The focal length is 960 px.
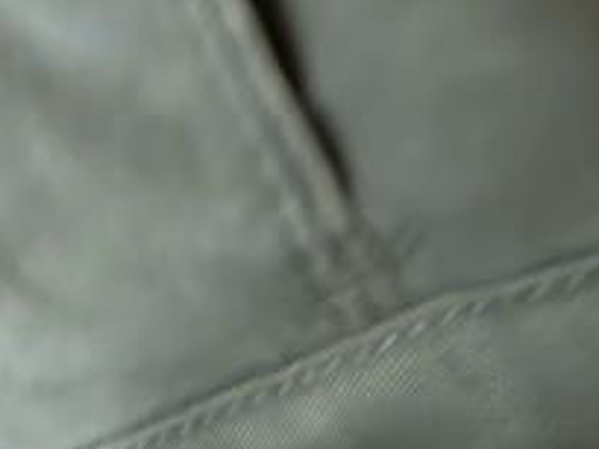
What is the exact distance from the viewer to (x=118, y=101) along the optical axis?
12.9 centimetres

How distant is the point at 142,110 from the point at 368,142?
3.4 centimetres

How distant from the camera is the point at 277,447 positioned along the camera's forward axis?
12.2cm

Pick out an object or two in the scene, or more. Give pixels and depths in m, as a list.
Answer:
- grey cloth [74, 121]: 0.134 m

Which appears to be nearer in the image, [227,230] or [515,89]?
[515,89]

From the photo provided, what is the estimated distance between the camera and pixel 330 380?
117 millimetres

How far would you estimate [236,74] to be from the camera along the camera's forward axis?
0.12 meters

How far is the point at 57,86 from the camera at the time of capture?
13.5cm

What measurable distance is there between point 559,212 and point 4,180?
0.276ft

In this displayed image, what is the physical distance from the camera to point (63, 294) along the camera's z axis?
140 millimetres

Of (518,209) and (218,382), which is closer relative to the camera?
(518,209)

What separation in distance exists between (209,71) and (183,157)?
0.01 metres

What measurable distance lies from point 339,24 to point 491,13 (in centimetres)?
1.9

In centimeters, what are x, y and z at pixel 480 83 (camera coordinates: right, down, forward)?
(1.9, -1.5, 10.1)

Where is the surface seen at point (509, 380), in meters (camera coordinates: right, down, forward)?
(0.023, 0.017, 0.105)

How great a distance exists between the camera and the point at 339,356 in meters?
0.12

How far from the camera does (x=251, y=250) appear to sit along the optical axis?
0.12m
